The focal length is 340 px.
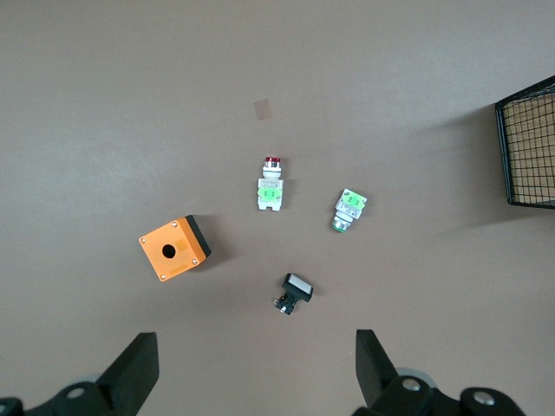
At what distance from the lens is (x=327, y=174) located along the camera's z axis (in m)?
0.536

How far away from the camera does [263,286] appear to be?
0.570m

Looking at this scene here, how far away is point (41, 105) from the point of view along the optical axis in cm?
56.2

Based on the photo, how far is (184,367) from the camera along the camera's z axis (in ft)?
1.984

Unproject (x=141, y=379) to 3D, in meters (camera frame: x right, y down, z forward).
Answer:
(-0.055, 0.067, 0.132)

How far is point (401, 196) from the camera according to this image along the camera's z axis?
20.83 inches

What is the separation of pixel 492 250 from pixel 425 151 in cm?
19.0

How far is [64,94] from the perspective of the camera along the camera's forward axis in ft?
1.824

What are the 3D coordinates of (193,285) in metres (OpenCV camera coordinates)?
(-0.150, 0.128, 0.581)

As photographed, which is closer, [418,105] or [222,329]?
[418,105]

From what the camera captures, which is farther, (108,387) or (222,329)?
(222,329)

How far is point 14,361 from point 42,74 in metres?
0.531

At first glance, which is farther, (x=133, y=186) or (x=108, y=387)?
(x=133, y=186)

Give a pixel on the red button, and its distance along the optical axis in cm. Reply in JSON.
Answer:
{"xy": [270, 185], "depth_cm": 52.0}

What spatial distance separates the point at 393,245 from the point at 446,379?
250mm

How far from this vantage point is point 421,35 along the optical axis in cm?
49.6

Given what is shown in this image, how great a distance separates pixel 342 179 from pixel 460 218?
19.5cm

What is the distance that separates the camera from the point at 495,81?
495mm
